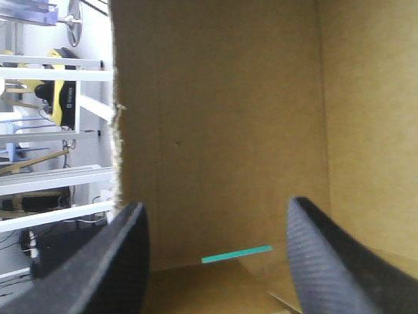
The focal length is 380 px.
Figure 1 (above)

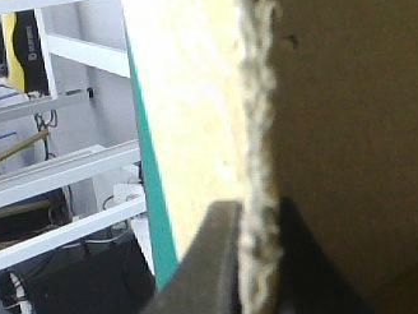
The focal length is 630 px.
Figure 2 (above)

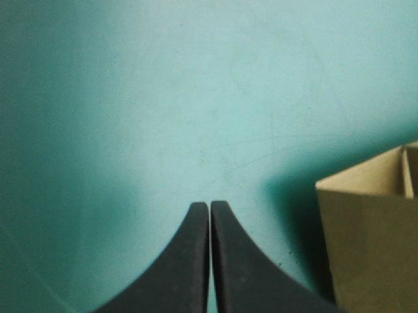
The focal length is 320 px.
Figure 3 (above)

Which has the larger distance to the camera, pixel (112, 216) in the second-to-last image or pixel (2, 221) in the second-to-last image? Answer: Pixel (2, 221) in the second-to-last image
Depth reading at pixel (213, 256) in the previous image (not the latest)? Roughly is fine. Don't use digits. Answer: Ten centimetres
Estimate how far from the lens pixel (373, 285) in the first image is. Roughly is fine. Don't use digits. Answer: Seven centimetres
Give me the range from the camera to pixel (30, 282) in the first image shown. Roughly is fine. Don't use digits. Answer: Two hundred fifty-four centimetres
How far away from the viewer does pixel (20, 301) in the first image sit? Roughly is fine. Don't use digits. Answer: Seven centimetres
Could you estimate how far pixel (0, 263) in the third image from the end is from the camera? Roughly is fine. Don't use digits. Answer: Two hundred fifty centimetres
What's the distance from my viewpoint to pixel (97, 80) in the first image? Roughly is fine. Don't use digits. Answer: Two hundred thirteen centimetres
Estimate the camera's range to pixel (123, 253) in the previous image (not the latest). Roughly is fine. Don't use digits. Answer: Two hundred thirty-six centimetres
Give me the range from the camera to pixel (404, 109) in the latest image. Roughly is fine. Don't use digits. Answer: Thirty-six centimetres
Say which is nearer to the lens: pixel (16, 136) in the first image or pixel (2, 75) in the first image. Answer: Pixel (2, 75) in the first image
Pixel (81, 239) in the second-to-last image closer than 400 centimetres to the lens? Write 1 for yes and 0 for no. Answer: 1
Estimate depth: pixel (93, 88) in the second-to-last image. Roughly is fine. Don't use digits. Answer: Two hundred ninety-nine centimetres
